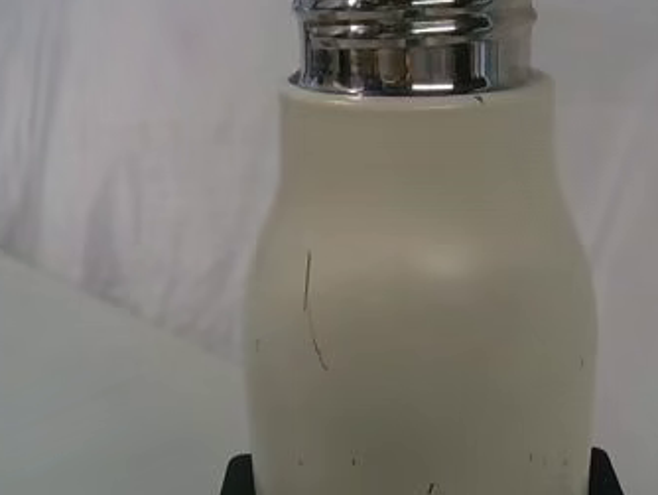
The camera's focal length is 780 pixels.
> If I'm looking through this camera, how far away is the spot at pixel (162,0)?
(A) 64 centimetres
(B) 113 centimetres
A
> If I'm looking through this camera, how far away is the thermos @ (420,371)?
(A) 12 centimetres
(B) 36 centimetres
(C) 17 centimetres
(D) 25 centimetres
A
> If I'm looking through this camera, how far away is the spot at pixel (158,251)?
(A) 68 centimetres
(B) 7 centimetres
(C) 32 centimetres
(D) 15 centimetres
A
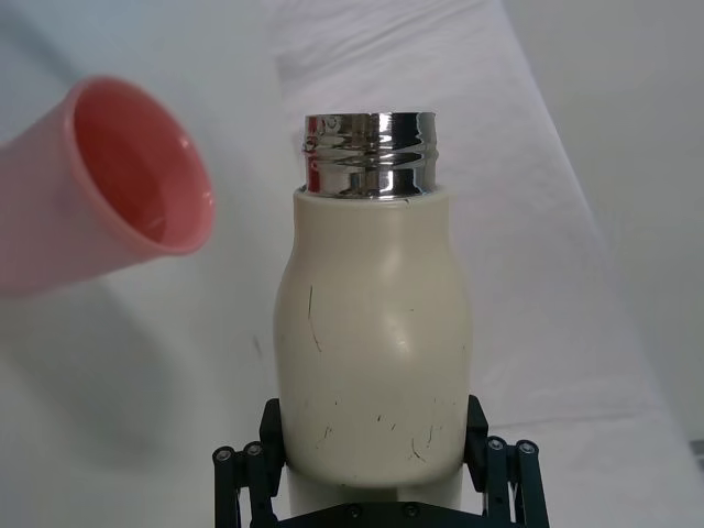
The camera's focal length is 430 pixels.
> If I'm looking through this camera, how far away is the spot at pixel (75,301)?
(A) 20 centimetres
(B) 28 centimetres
A
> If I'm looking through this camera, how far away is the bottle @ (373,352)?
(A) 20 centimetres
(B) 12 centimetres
B
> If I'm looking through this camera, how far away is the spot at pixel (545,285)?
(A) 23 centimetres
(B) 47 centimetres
B
